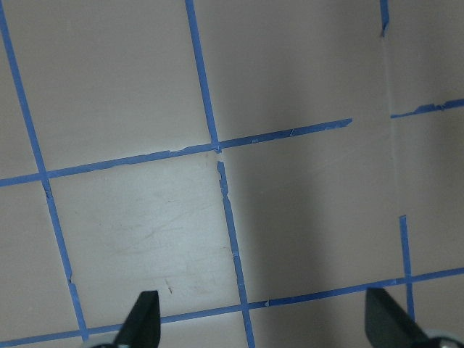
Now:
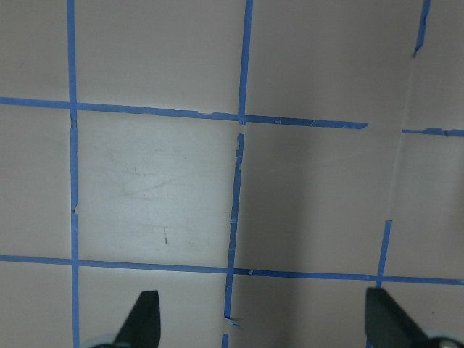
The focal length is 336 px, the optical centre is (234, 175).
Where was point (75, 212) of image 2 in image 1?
[71, 281]
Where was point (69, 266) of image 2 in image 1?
[79, 337]
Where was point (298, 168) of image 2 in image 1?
[289, 183]
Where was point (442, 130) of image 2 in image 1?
[435, 106]
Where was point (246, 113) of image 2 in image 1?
[219, 140]
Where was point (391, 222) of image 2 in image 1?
[405, 217]
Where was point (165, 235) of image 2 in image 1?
[168, 285]
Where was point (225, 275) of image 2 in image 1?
[240, 312]
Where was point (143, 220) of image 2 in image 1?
[141, 275]
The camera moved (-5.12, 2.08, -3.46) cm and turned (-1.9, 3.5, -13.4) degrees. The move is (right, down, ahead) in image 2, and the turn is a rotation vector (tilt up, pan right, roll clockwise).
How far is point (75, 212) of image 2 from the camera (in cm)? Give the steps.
Same point in image 1: (71, 281)
Lens distortion: small
Corrected for the turn = (71, 281) rotated by (1.9, -3.5, 13.4) degrees = (27, 228)
Disparity in x = 27 - 75 = -48 px
Pixels from centre = 27 - 234 = -207 px
Depth = (focal length * move right - pixels from centre * move ahead) / disparity = (336 * (-5.12) - (-207) * (-3.46)) / (-48) = (-1720.32 - 716.22) / (-48) = -2436.54 / (-48) = 50.8 cm
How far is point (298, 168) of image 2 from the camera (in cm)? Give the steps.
Same point in image 1: (289, 183)
Lens distortion: small
Corrected for the turn = (289, 183) rotated by (1.9, -3.5, 13.4) degrees = (266, 182)
Disparity in x = 266 - 298 = -32 px
Pixels from centre = 266 - 234 = 32 px
Depth = (focal length * move right - pixels from centre * move ahead) / disparity = (336 * (-5.12) - 32 * (-3.46)) / (-32) = (-1720.32 - (-110.72)) / (-32) = -1609.6 / (-32) = 50.3 cm
